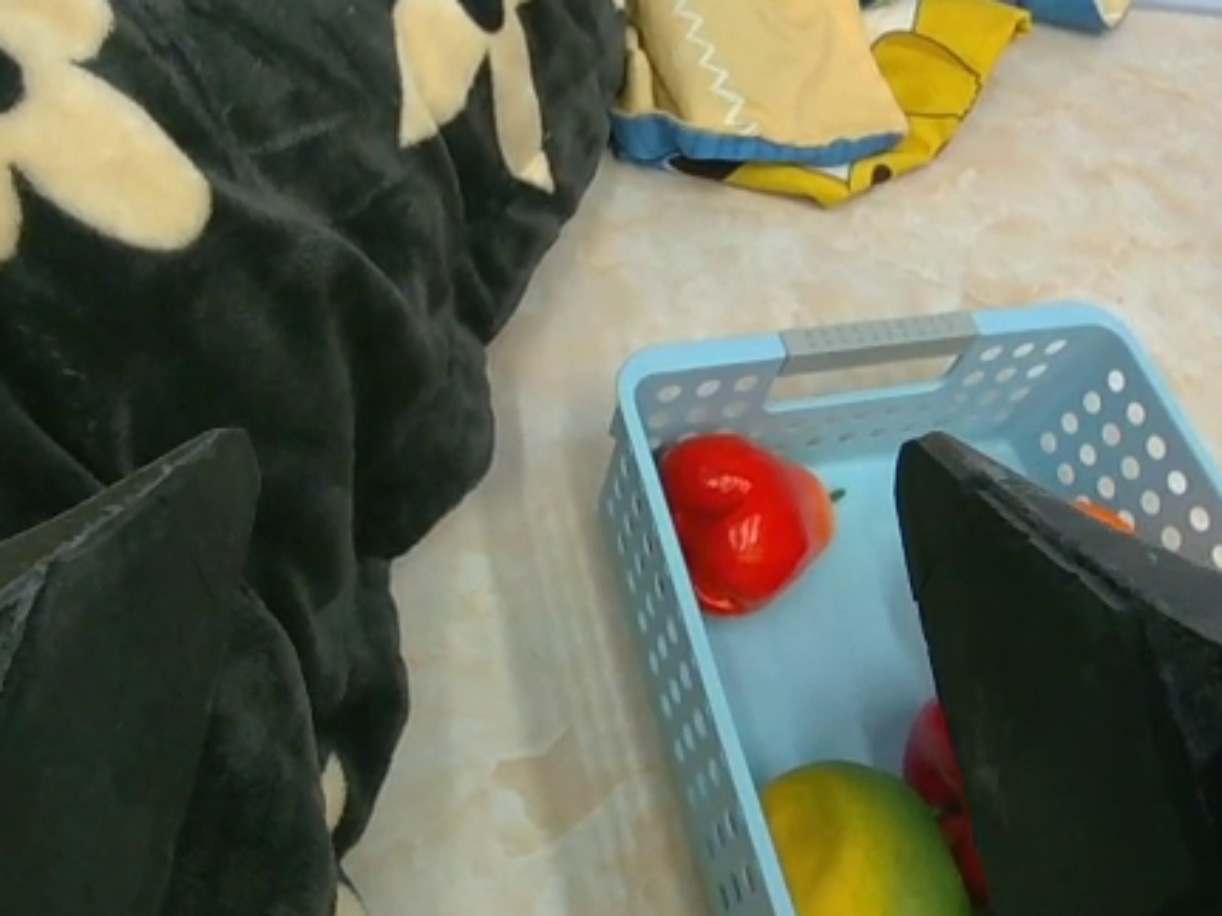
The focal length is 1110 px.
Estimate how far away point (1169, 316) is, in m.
0.552
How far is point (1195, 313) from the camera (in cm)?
55.7
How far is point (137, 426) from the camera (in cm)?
23.0
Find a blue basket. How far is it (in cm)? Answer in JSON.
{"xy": [812, 679], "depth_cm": 40.4}
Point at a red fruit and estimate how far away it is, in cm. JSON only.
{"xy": [755, 517], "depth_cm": 37.9}
